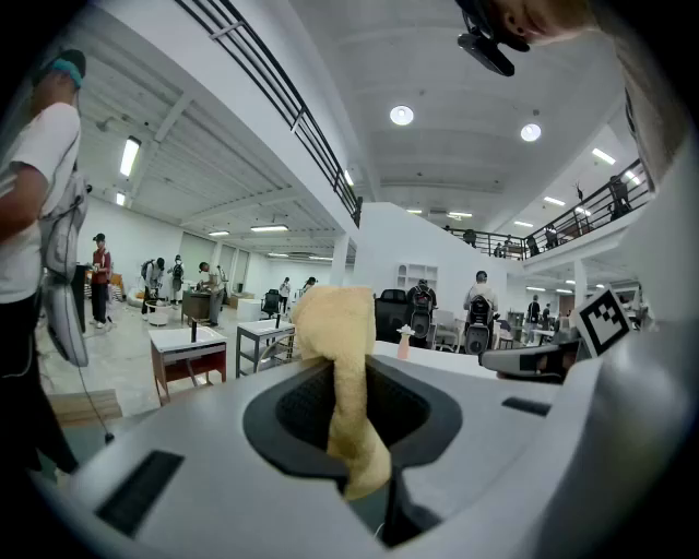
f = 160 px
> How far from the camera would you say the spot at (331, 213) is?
9.4 ft
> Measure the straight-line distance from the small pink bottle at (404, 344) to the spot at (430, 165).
22.7 ft
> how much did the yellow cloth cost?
Can't tell the cloth's price from a photo.
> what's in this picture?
A fisheye wrist-camera view of a large white indoor workspace with a yellow cloth in the gripper up front, and desks, chairs and several people behind it.
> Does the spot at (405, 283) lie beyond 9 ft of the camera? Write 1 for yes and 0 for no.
1
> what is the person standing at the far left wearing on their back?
a grey backpack
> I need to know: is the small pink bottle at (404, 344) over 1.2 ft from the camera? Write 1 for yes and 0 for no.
1
